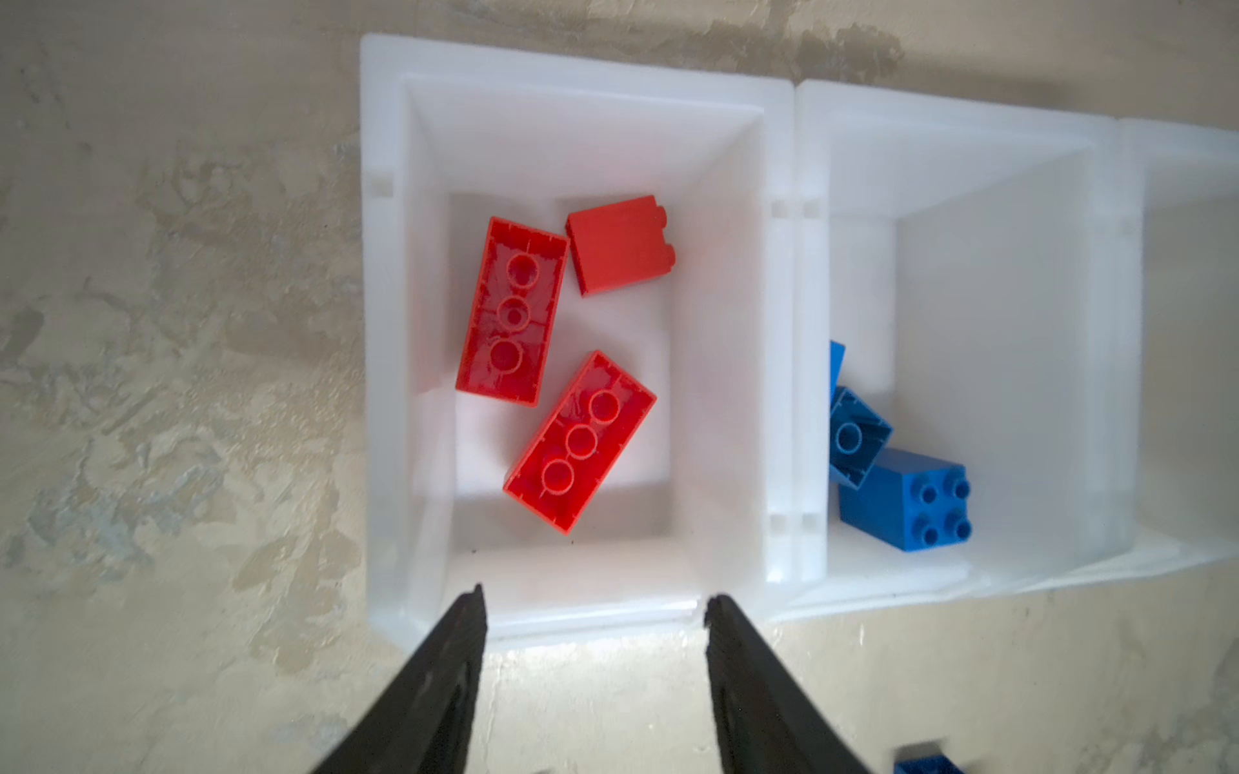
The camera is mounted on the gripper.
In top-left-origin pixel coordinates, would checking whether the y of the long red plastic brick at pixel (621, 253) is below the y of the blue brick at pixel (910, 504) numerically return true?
yes
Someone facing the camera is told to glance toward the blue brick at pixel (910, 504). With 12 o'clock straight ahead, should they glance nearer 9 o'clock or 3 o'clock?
9 o'clock
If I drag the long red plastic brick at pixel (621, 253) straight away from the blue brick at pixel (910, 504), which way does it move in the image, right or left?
left
